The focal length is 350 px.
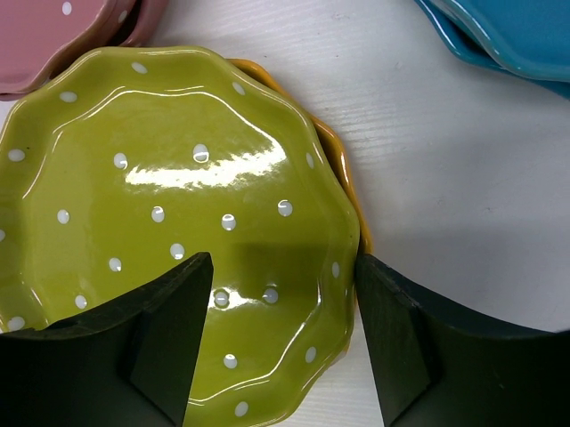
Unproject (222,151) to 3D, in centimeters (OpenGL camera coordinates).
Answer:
(-2.8, 2.8, -16.4)

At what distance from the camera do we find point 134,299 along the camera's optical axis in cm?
9.3

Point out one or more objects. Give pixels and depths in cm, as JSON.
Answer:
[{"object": "orange-yellow scalloped plate", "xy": [337, 143], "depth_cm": 15.5}]

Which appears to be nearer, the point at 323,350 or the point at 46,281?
the point at 323,350

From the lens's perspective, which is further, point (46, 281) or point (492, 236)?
point (46, 281)

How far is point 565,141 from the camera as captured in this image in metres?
0.147

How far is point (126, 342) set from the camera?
0.240ft

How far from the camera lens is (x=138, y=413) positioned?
79 mm

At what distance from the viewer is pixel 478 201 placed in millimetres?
159

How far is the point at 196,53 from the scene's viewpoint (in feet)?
0.485

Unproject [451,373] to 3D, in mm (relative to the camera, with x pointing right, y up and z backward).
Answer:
(30, -29, -63)

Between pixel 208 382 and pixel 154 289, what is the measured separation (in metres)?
0.100

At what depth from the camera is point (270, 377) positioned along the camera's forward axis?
17.0 cm

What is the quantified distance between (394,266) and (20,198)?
201 millimetres

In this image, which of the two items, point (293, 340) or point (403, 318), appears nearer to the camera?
point (403, 318)

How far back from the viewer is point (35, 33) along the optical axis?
17.6 centimetres

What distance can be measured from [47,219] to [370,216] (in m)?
0.171

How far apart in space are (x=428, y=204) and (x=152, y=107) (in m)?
0.140
